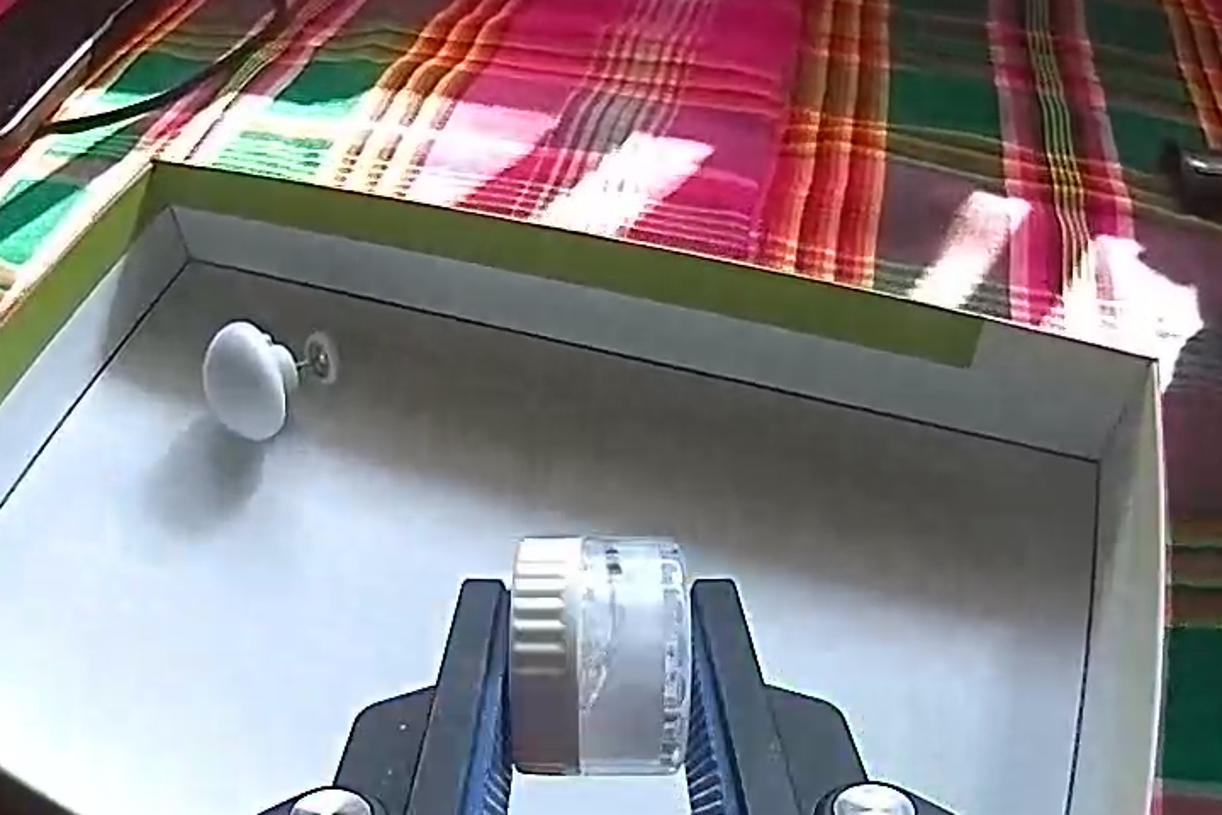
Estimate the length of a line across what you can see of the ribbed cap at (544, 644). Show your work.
Real span ≈ 2.5 cm
Opposite edges: (543, 771), (545, 539)
Apparent span = √((545 - 543)² + (771 - 539)²) = 232 px
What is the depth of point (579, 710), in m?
0.101
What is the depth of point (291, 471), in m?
0.224
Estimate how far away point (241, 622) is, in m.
0.199
